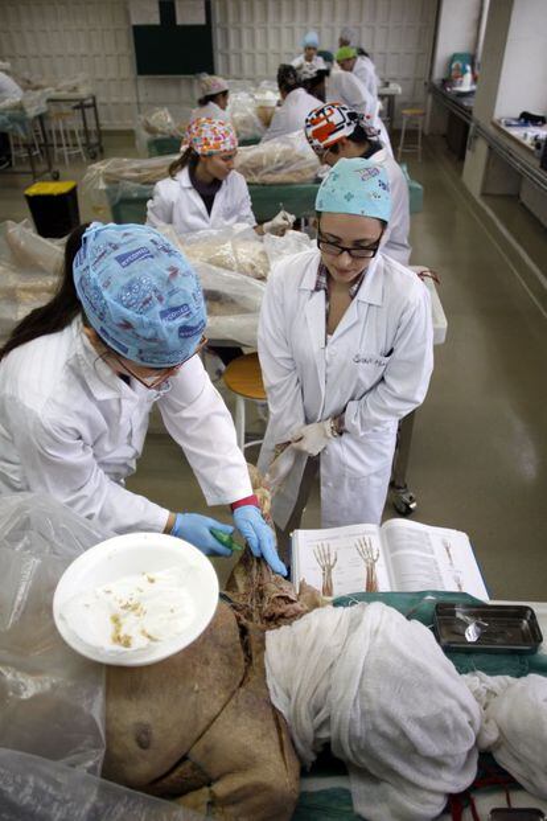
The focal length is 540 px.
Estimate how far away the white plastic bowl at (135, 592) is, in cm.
93.3
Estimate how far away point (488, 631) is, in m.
1.125
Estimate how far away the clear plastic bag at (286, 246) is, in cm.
275.0
